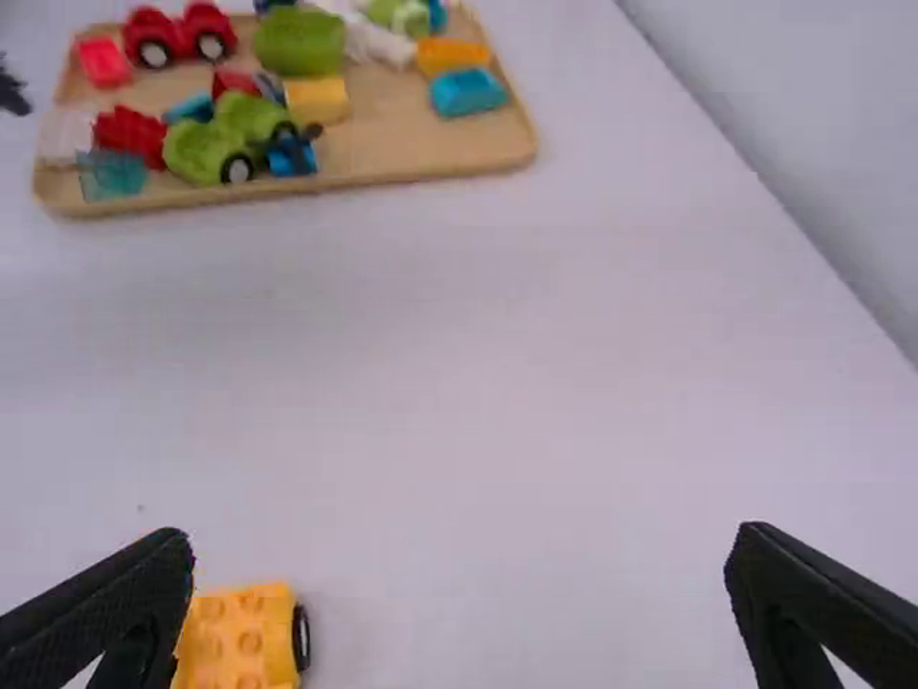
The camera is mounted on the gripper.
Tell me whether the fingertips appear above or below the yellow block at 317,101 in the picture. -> Below
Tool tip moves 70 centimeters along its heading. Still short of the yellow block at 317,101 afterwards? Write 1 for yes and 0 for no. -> 0
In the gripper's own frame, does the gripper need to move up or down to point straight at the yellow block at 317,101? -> Up
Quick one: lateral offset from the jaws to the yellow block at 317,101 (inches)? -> Left 4.6 inches
